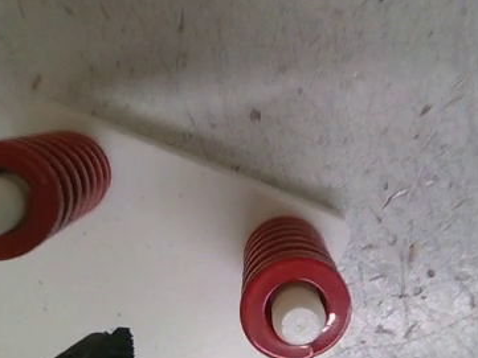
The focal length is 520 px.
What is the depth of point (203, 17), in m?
0.18
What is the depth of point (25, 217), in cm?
12.4
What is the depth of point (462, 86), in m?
0.20
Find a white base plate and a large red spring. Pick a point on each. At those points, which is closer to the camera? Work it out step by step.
White base plate: at (151, 263), depth ≈ 18.8 cm
Large red spring: at (60, 169), depth ≈ 13.7 cm
Comparison: 13.7 < 18.8
Closer to the camera: large red spring
